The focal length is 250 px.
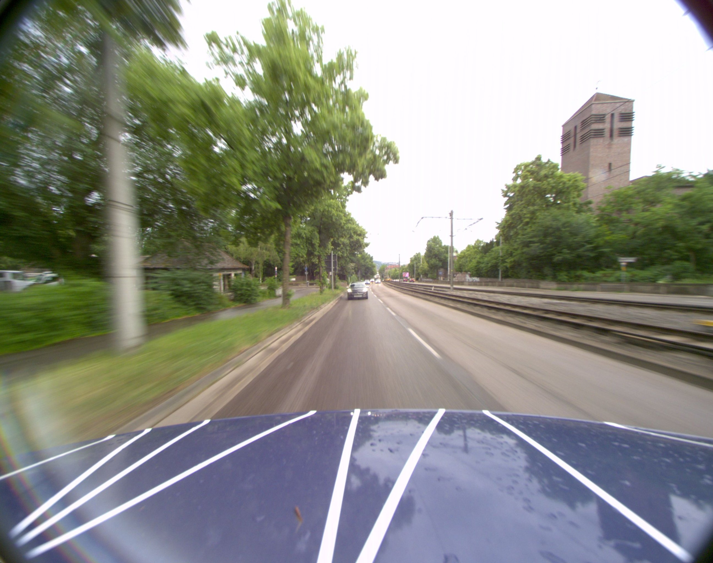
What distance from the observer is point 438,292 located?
26141mm

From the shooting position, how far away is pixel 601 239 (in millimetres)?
25685

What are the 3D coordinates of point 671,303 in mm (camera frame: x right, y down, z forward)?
(17818, 1098, 14205)

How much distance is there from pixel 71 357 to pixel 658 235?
41530 millimetres

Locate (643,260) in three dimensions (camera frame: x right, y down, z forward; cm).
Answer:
(2900, -244, 2539)

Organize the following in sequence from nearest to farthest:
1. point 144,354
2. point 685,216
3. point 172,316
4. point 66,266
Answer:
point 144,354
point 172,316
point 66,266
point 685,216

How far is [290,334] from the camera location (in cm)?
734

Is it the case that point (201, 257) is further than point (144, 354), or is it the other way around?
point (201, 257)

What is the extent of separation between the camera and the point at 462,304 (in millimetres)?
14105

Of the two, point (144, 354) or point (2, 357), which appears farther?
point (2, 357)

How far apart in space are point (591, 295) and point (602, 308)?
12.1 meters

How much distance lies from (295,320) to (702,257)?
39.5 meters

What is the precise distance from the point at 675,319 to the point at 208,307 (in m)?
18.3

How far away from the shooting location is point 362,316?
39.0ft

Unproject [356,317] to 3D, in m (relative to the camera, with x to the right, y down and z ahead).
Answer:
(-0.06, 1.52, 11.63)

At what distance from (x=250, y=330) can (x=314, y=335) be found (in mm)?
1868

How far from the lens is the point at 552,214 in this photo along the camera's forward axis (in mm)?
29504

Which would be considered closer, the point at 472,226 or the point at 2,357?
the point at 2,357

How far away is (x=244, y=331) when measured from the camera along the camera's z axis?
6875 mm

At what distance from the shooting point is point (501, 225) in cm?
3524

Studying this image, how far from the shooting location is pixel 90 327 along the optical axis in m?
6.79

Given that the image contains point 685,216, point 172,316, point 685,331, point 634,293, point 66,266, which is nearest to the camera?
point 685,331

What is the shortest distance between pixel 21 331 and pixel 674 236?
4453cm
